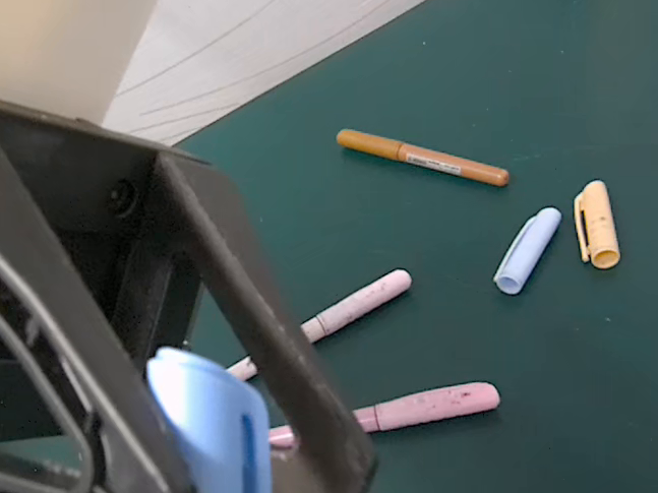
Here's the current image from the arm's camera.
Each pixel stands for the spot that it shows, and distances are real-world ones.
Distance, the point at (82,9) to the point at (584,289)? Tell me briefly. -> Straight line: 32.9 centimetres.
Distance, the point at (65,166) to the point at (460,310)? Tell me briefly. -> Straight line: 30.6 centimetres.
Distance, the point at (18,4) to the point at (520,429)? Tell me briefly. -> Straight line: 29.3 centimetres.
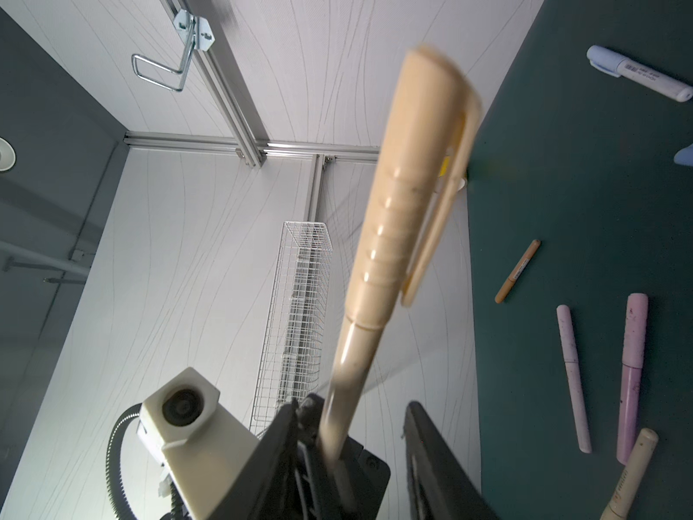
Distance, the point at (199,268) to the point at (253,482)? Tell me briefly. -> Straight line: 72.9 centimetres.
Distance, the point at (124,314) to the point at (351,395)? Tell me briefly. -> Straight line: 78.7 centimetres.
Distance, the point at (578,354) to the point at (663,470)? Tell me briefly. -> Straight line: 10.9 centimetres.
